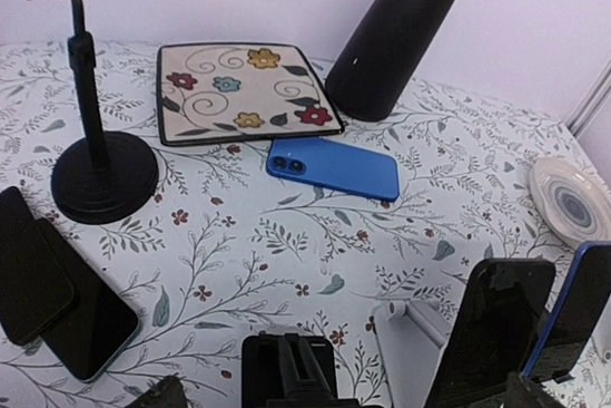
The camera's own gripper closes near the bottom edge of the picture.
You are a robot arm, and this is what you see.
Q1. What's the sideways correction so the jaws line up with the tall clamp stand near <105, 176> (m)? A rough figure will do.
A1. 0.22 to the left

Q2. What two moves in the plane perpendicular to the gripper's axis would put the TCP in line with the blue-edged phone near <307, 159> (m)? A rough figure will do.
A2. 0.04 to the left, 0.04 down

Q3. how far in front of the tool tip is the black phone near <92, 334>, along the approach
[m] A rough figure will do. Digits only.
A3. 0.10

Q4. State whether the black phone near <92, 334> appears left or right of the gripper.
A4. left

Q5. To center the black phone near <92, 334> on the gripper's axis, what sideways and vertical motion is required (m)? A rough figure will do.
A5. 0.18 to the left, 0.09 down

